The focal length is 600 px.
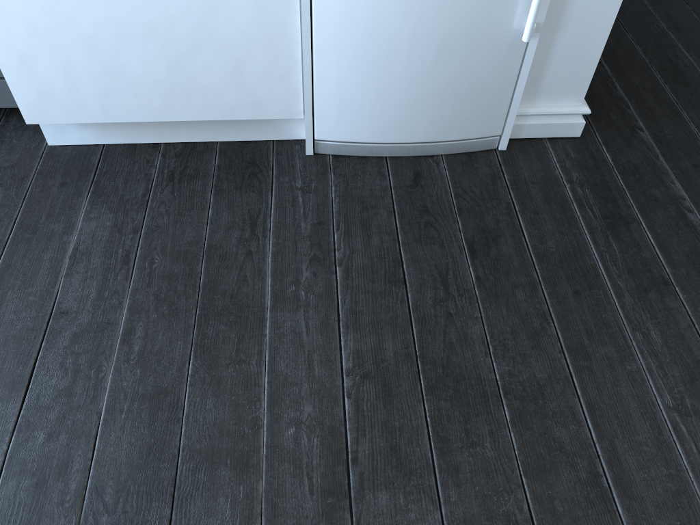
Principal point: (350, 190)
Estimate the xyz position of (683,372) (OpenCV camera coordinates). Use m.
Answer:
(0.77, 0.42, 1.39)

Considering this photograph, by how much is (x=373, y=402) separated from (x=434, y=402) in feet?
0.44

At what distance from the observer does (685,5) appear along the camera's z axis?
2542 millimetres

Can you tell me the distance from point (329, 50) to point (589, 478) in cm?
115

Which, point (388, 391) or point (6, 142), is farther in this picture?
point (6, 142)

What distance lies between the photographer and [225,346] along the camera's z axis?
140 centimetres

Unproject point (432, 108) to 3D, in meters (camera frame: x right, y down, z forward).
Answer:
(0.23, -0.23, 1.72)

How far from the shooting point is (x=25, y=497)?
117 cm

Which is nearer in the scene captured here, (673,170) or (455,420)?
(455,420)

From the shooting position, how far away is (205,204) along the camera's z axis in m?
1.69

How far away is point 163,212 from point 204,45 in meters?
0.47

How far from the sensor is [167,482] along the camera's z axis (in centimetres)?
119

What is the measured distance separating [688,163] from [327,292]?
4.00ft

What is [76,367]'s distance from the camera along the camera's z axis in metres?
1.35

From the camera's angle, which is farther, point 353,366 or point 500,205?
point 500,205

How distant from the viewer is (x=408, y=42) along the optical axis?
1.55 meters

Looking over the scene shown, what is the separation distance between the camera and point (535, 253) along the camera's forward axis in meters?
1.61

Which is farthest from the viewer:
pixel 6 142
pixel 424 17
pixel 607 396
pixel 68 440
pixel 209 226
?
pixel 6 142

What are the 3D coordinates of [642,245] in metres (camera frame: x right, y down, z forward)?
(0.80, 0.15, 1.64)

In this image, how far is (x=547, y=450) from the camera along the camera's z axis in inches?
49.5

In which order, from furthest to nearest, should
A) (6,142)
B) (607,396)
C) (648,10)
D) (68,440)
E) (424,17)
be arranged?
(648,10)
(6,142)
(424,17)
(607,396)
(68,440)

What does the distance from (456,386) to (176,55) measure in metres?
1.07

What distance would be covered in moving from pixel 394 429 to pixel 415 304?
0.32 metres
